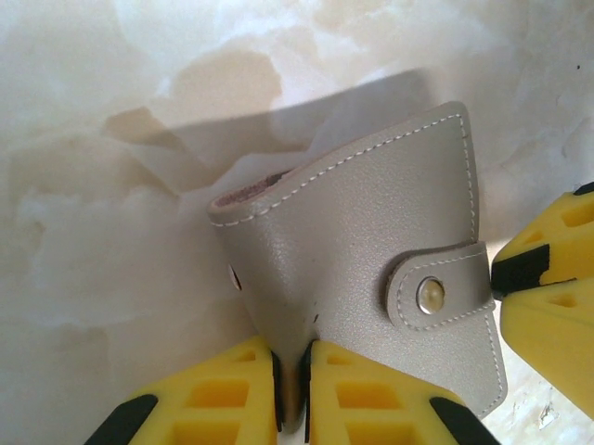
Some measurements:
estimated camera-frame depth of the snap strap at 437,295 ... 10 cm
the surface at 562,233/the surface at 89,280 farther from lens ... The surface at 562,233
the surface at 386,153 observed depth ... 8 cm
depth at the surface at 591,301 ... 8 cm
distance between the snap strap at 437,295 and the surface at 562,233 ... 4 cm
